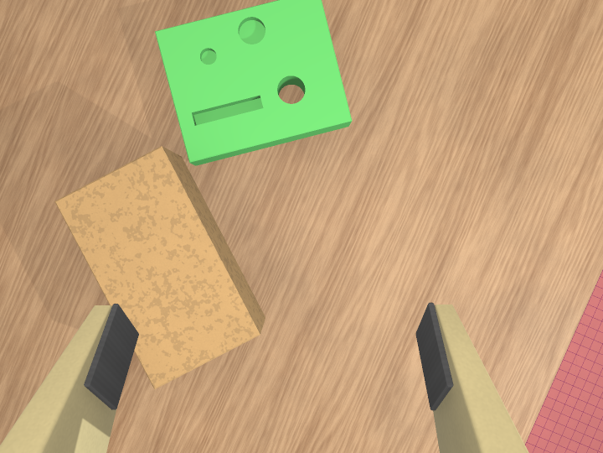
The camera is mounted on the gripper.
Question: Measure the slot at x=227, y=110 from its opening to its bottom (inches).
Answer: about 0.2 inches

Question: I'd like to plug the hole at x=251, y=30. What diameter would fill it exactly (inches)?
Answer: about 0.6 inches

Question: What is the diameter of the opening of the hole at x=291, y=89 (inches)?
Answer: about 0.6 inches

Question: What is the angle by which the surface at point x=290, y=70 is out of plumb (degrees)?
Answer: about 90 deg

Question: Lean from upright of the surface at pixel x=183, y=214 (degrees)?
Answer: about 90 deg

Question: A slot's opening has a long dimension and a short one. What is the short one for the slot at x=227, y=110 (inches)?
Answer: about 0.3 inches

